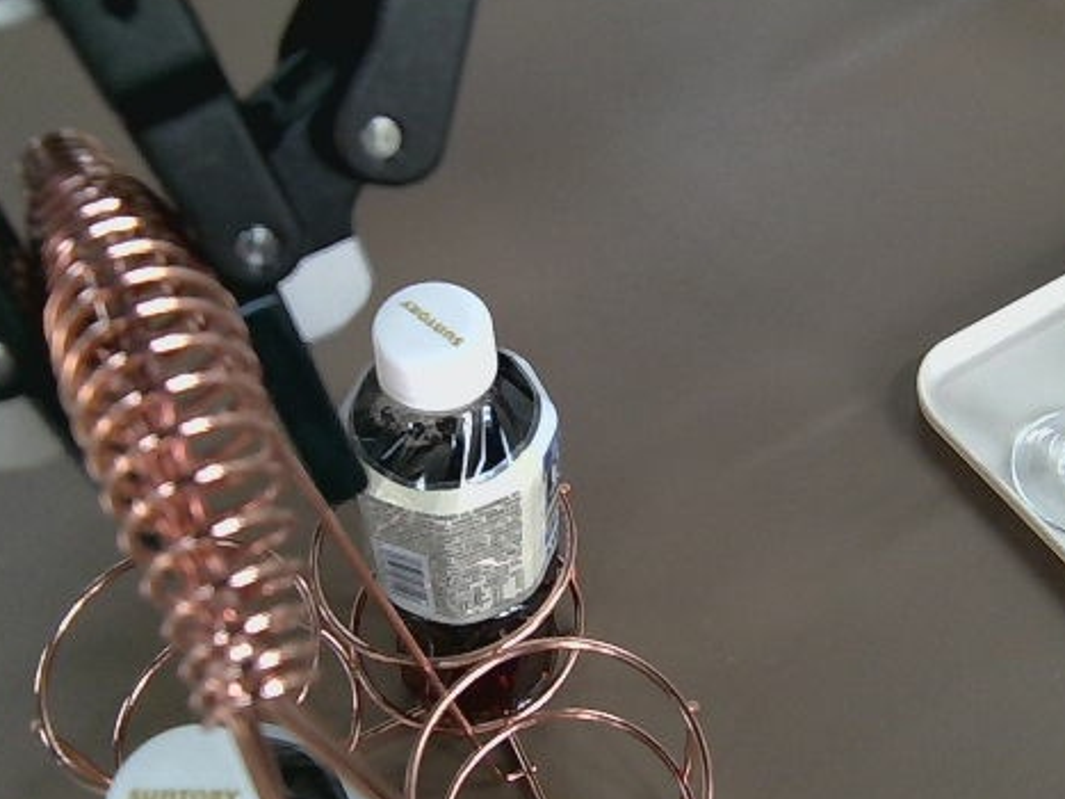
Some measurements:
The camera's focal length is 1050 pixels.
gripper opening for the coiled handle - 1.9 cm.
